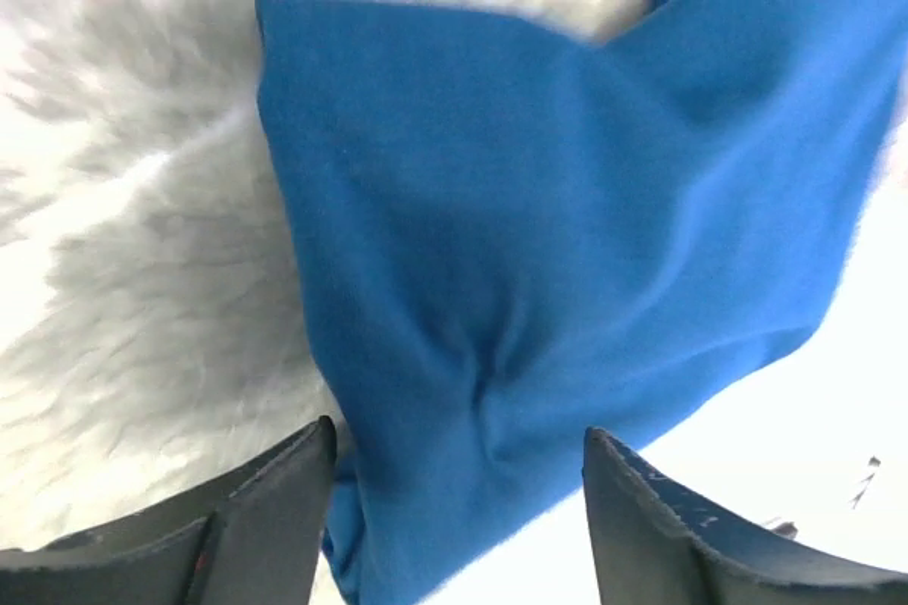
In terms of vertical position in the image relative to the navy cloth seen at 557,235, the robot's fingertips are further down.
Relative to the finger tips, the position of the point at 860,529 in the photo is lower.
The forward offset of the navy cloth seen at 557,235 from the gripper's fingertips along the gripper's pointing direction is 41 millimeters.
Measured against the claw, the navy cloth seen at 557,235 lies right.
